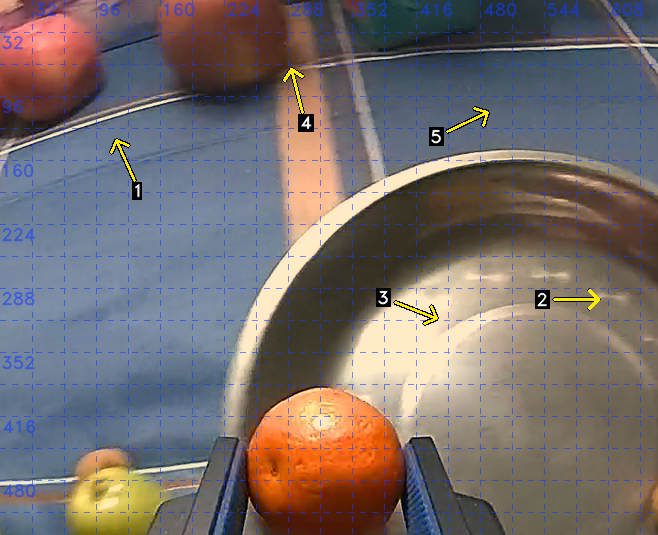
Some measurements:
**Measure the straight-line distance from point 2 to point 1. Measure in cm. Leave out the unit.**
27.9

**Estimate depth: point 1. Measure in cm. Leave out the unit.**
31.1

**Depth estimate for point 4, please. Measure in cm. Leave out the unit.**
32.1

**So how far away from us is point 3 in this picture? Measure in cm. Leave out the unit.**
22.9

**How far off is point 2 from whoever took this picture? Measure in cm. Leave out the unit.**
22.4

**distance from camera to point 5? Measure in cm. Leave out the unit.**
28.7

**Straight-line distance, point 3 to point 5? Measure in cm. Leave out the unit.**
12.9

